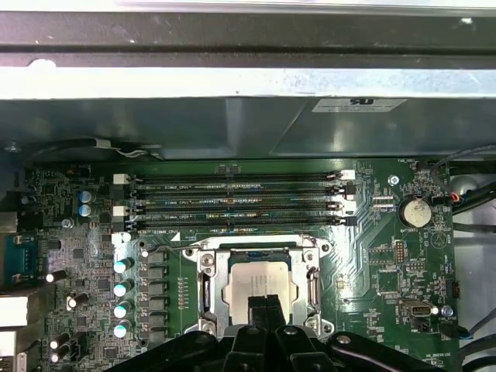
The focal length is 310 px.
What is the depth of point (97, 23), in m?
0.064
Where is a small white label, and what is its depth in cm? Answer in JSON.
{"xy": [328, 105], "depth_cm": 10.9}
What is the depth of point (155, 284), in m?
0.201
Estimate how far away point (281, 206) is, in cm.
21.4
